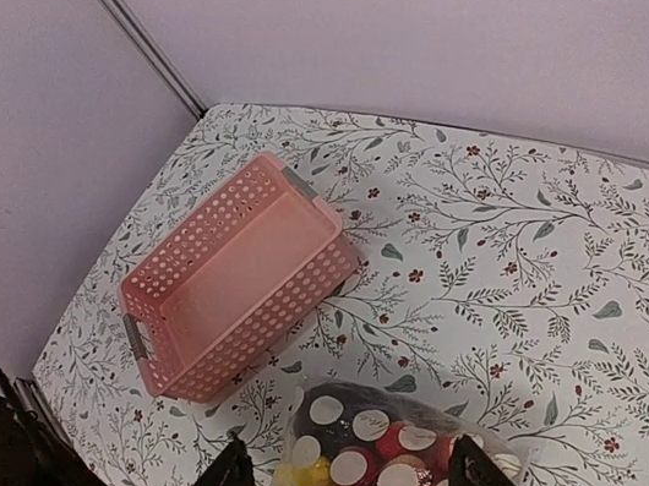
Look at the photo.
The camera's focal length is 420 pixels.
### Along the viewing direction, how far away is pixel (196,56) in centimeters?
About 75.8 centimeters.

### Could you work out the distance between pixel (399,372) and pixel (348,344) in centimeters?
Straight line: 6.9 centimeters.

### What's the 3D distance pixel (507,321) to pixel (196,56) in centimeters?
Estimated: 73.3 centimeters.

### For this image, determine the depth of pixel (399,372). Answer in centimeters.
Pixel (399,372) sits about 41.2 centimeters away.

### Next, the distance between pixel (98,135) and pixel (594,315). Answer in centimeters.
Roughly 89.1 centimeters.

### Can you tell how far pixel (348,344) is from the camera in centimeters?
The depth is 45.4 centimeters.

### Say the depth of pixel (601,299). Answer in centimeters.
Looks like 35.6 centimeters.

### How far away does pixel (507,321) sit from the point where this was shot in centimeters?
It's 39.1 centimeters away.

